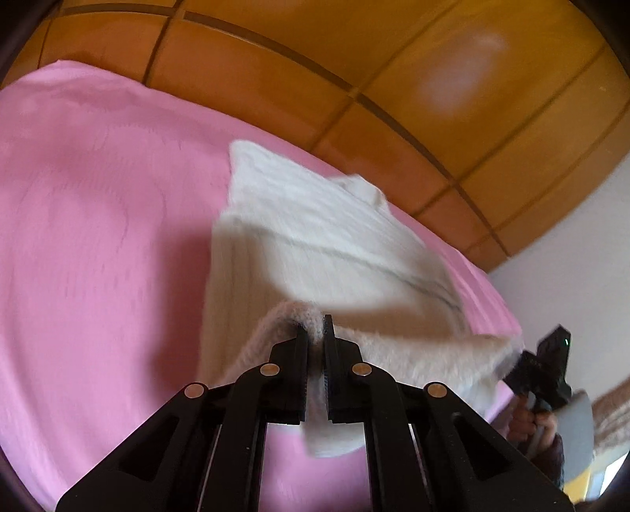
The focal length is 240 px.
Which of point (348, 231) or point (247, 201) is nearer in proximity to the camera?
point (247, 201)

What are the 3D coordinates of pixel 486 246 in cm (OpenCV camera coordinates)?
(72.5, -7.4, 82.7)

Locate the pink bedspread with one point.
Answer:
(98,236)

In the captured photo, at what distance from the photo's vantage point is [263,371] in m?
0.076

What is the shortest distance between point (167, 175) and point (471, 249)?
102.1cm

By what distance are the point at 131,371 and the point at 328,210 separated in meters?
0.283

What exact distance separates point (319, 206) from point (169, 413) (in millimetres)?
289

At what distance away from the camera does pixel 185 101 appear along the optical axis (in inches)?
12.50

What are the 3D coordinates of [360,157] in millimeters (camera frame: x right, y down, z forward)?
(112, -247, 520)

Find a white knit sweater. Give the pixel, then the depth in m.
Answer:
[315,236], 0.274 m

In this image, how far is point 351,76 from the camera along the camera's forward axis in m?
0.359

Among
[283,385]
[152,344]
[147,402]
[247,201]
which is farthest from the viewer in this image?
[247,201]

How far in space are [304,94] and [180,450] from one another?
20.08 inches

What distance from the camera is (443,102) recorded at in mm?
389

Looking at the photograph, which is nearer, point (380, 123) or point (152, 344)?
point (152, 344)

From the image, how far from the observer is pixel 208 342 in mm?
154

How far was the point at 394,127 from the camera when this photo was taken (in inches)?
17.86

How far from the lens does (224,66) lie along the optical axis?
12.33 inches

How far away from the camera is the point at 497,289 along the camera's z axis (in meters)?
0.958
